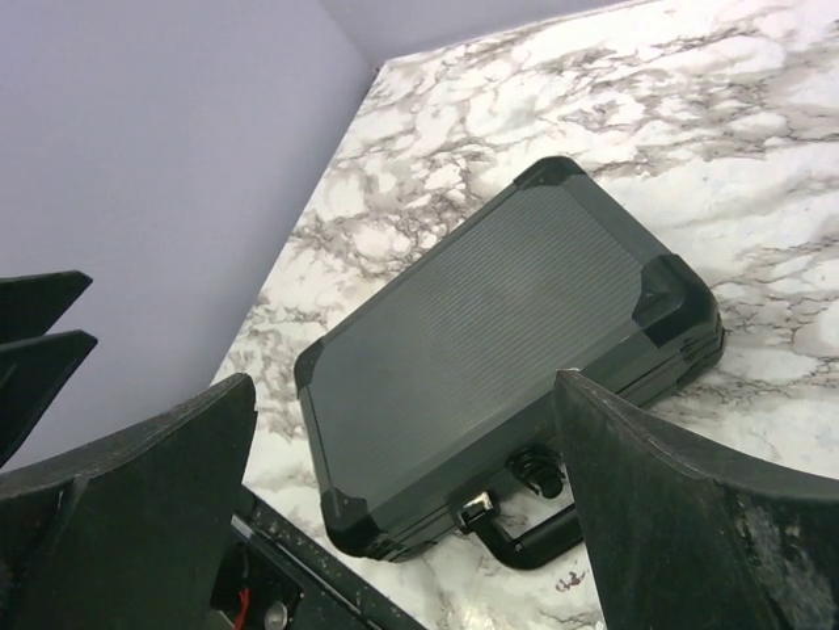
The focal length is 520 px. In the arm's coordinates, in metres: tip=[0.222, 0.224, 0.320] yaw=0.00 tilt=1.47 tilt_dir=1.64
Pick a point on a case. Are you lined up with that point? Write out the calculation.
Case: pixel (424, 394)
Spot straight below the gripper: (653, 543)
Error right in the picture ≈ -0.125 m
Error up in the picture ≈ 0.108 m
Picture right, in the arm's axes = (cos(yaw), sin(yaw)) = (cos(0.00), sin(0.00)) = (1.000, 0.000)
Picture up, in the arm's axes = (-sin(yaw), cos(yaw)) = (0.000, 1.000)
Move = error right × picture right + error up × picture up = -0.125 × (1.000, 0.000) + 0.108 × (0.000, 1.000) = (-0.125, 0.108) m
New position = tip + move = (0.222, 0.224) + (-0.125, 0.108) = (0.097, 0.332) m
Distance to move = √((-0.125)² + 0.108²) = 0.165 m
Lined up (within 0.02 m)? 0.165 ≥ 0.02, so no
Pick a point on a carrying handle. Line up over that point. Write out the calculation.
Carrying handle: pixel (557, 534)
Spot straight below the gripper: (653, 543)
Error right in the picture ≈ -0.062 m
Error up in the picture ≈ 0.009 m
Picture right, in the arm's axes = (cos(yaw), sin(yaw)) = (cos(0.00), sin(0.00)) = (1.000, 0.000)
Picture up, in the arm's axes = (-sin(yaw), cos(yaw)) = (0.000, 1.000)
Move = error right × picture right + error up × picture up = -0.062 × (1.000, 0.000) + 0.009 × (0.000, 1.000) = (-0.062, 0.009) m
New position = tip + move = (0.222, 0.224) + (-0.062, 0.009) = (0.160, 0.233) m
Distance to move = √((-0.062)² + 0.009²) = 0.063 m
Lined up before the move (within 0.02 m)? 0.063 ≥ 0.02, so no
